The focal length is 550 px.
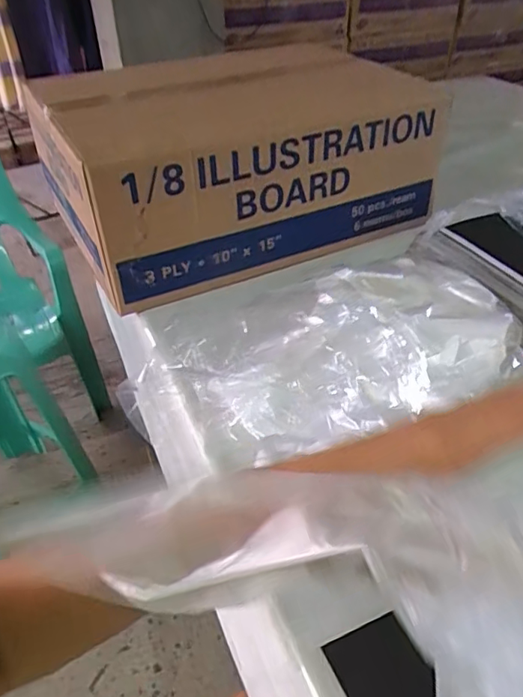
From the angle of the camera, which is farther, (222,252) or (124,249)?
(222,252)

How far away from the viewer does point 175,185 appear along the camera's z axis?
643 millimetres

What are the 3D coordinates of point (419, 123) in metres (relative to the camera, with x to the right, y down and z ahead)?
(0.225, -0.321, 0.780)

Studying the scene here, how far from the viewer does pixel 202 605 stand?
0.239 meters

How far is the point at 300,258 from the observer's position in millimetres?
821

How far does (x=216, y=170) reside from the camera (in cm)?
65.9

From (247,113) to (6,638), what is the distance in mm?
878

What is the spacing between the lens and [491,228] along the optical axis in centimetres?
79.8

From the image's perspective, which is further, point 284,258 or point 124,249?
point 284,258

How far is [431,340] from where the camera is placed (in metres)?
0.593

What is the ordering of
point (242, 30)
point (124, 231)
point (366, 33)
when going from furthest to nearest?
point (366, 33) → point (242, 30) → point (124, 231)

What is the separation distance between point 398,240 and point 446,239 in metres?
0.117

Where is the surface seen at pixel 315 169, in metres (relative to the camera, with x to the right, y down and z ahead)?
(0.072, -0.240, 0.732)

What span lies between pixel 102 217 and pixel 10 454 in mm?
1285

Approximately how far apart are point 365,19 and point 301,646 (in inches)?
73.15

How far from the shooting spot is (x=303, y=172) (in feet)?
2.381

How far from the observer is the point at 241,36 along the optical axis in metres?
1.431

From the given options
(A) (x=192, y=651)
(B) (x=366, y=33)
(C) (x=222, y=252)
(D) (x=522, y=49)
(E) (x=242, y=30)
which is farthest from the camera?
(D) (x=522, y=49)

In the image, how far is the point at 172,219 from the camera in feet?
2.181

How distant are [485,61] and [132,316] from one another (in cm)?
204.1

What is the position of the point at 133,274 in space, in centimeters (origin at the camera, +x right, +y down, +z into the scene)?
(-16.0, -9.2, 68.4)

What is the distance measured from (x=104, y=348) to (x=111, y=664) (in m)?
1.145
